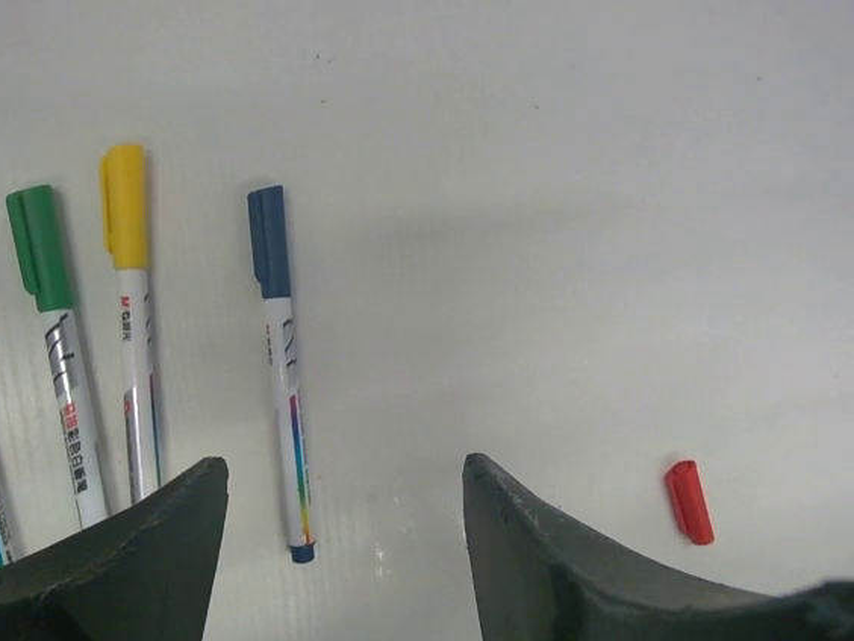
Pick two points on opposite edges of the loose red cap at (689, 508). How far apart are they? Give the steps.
Actual size ~ 4.2 cm
Edge pixels: (677, 461), (698, 544)
Size in pixels = sqrt((698 - 677)**2 + (544 - 461)**2) = 86 px
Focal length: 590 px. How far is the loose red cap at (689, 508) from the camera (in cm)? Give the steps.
Distance = focal length * actual size / size in pixels = 590 * 4.2 / 86 = 28.8 cm
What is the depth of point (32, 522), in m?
0.198
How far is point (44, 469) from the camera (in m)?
0.199
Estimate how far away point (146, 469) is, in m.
0.206
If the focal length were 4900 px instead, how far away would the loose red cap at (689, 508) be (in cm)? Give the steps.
Distance = focal length * actual size / size in pixels = 4900 * 4.2 / 86 = 239.3 cm
